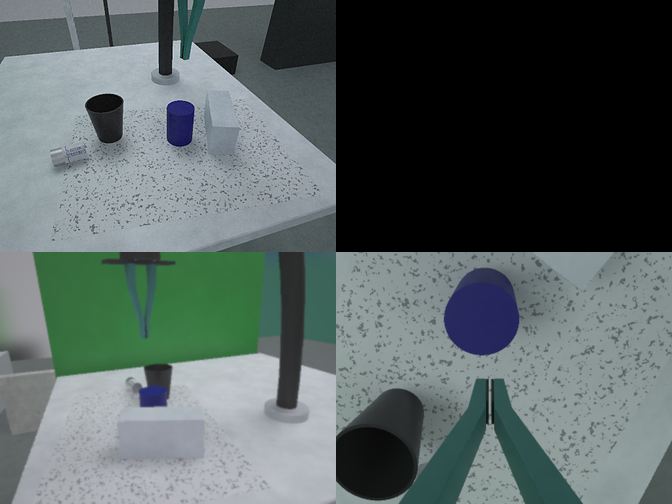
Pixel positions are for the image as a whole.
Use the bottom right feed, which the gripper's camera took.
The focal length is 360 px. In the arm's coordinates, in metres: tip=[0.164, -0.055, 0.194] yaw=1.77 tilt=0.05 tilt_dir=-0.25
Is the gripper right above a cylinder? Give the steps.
Cylinder: at (482, 312)
Going straight down, the gripper lands at: (492, 324)
Offset right in the picture ≈ -0.006 m
Offset up in the picture ≈ 0.008 m
Picture right, in the arm's axes = (cos(yaw), sin(yaw)) = (cos(1.77), sin(1.77)) = (-0.198, 0.980)
Picture up, in the arm's axes = (-sin(yaw), cos(yaw)) = (-0.980, -0.198)
Move = offset right · picture right + offset up · picture up = -0.006 · (-0.198, 0.980) + 0.008 · (-0.980, -0.198) = (-0.007, -0.007) m
Goal = tip + move = (0.164, -0.055) + (-0.007, -0.007) = (0.157, -0.062) m
Length of the move = √((-0.007)² + (-0.007)²) = 0.010 m
Lined up (within 0.02 m)? 0.010 < 0.02, so yes
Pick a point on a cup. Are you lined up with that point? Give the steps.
Cup: at (378, 451)
Going straight down, the gripper lands at: (492, 324)
Offset right in the picture ≈ -0.112 m
Offset up in the picture ≈ -0.144 m
Picture right, in the arm's axes = (cos(yaw), sin(yaw)) = (cos(1.77), sin(1.77)) = (-0.198, 0.980)
Picture up, in the arm's axes = (-sin(yaw), cos(yaw)) = (-0.980, -0.198)
Move = offset right · picture right + offset up · picture up = -0.112 · (-0.198, 0.980) + (-0.144) · (-0.980, -0.198) = (0.163, -0.081) m
Goal = tip + move = (0.164, -0.055) + (0.163, -0.081) = (0.327, -0.136) m
Length of the move = √(0.163² + (-0.081)²) = 0.182 m
Lined up (within 0.02 m)? 0.182 ≥ 0.02, so no
